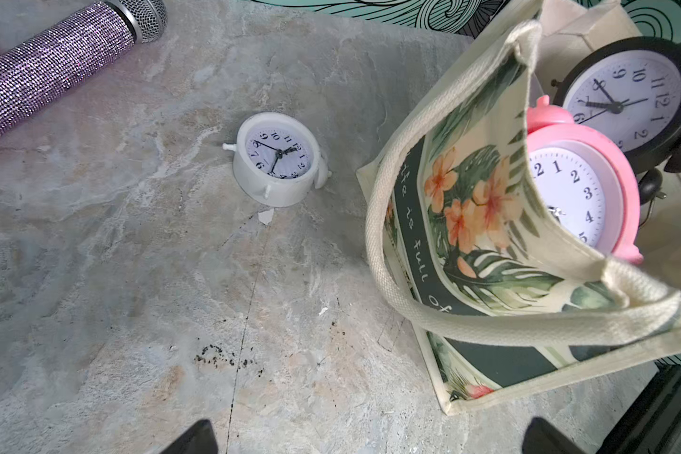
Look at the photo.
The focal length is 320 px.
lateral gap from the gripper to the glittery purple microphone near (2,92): 11.5 in to the left
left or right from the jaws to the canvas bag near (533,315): right
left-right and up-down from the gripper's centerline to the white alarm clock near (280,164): 3.7 in to the left, 0.4 in up
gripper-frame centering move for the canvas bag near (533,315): 3.7 in to the right, 1.1 in down
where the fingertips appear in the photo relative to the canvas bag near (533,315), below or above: below
